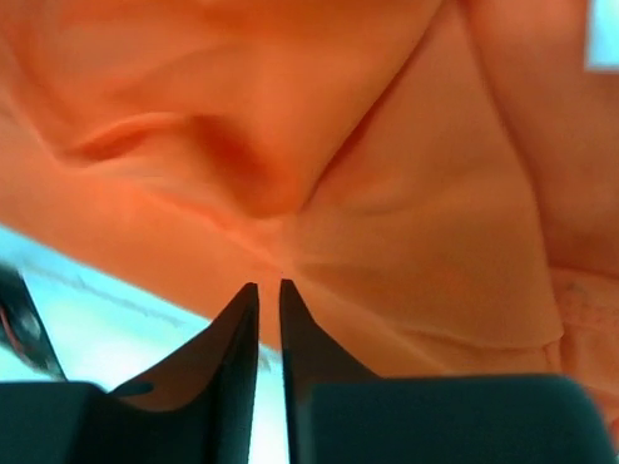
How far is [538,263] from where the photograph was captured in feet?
0.447

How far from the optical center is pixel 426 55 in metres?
0.131

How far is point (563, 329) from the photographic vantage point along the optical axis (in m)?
0.140

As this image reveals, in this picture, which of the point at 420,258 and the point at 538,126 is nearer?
the point at 538,126

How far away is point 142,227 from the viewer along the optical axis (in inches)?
9.84

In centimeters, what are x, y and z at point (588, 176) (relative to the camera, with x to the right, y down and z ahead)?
(6.9, -1.4, 12.4)

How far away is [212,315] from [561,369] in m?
0.151

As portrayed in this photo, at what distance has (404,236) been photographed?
155 millimetres

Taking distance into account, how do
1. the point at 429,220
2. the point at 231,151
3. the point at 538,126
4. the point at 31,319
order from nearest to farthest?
the point at 538,126 → the point at 429,220 → the point at 231,151 → the point at 31,319

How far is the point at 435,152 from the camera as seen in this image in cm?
13.9

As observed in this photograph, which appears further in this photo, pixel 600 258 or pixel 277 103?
pixel 277 103

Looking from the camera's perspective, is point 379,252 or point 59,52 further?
point 59,52

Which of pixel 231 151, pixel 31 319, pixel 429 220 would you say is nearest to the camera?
pixel 429 220

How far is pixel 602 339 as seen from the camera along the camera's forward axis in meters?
0.135

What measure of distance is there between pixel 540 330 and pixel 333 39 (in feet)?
0.329

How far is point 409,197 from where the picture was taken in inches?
5.89

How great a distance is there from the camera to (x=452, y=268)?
0.494 ft

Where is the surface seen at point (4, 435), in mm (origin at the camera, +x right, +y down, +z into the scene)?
(-20, 13, 31)

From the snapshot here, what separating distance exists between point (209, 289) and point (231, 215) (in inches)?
2.09

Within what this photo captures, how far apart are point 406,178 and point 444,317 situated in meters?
0.046

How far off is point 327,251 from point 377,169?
0.035m

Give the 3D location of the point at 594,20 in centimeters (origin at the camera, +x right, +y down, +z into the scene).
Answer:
(6.1, -4.5, 10.8)

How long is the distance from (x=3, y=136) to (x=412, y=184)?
0.276m
